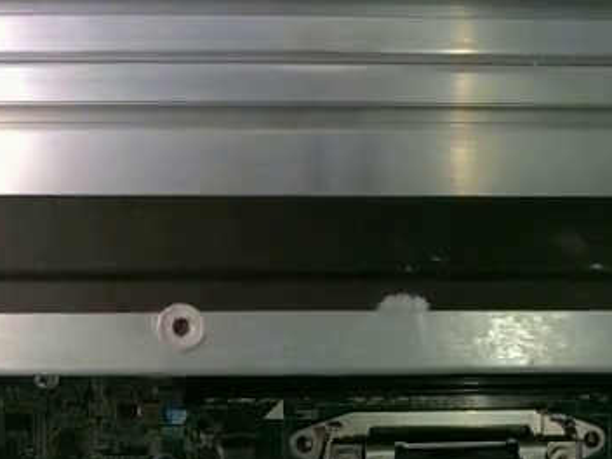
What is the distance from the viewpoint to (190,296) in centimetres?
7.0

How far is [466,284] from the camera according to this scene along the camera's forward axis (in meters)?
0.074

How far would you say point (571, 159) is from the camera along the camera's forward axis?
0.266m

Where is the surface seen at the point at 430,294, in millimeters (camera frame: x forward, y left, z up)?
(73, -13, -7)

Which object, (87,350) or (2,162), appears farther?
(2,162)

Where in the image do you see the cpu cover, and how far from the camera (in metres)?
(437, 433), 0.225 metres

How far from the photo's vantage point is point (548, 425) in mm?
231

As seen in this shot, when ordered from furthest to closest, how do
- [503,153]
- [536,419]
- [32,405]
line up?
[503,153]
[536,419]
[32,405]

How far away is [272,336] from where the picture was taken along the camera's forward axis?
71 millimetres

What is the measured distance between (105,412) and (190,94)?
0.371 feet

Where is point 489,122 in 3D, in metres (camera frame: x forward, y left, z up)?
(0.261, -0.066, 0.039)

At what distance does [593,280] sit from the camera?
0.076 meters

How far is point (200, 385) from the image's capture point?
21.6cm

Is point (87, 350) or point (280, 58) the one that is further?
point (280, 58)

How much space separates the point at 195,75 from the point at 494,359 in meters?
0.192

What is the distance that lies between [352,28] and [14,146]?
0.128 meters

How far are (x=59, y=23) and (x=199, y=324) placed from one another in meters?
0.199

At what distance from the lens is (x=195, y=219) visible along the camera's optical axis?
6.9cm
